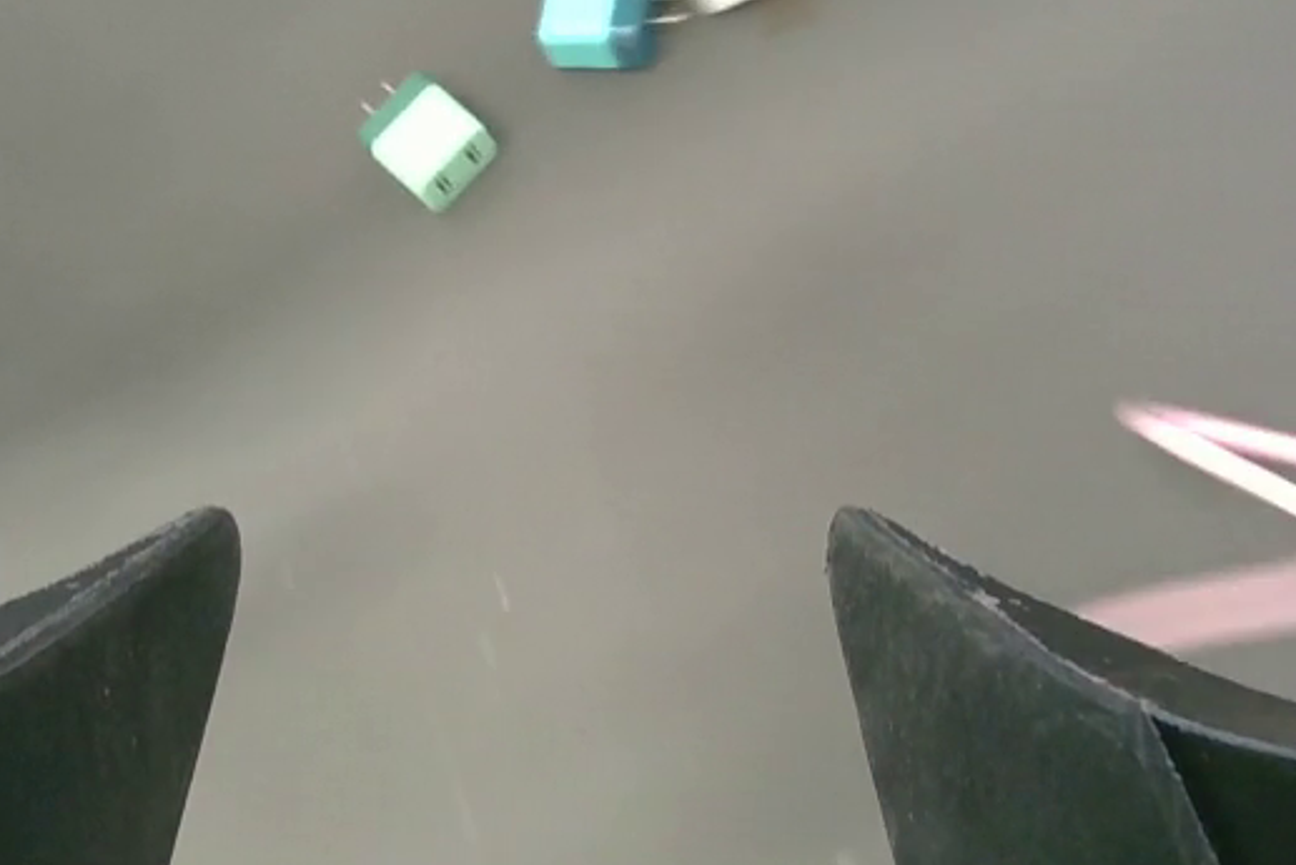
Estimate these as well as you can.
gripper aperture needed for the green USB charger @ 424,139 in millimetres? Roughly is fine. Number only.
Answer:
52
Let me know the depth of the green USB charger @ 424,139. Give it in millimetres. Roughly is fine. Number only.
Answer:
417
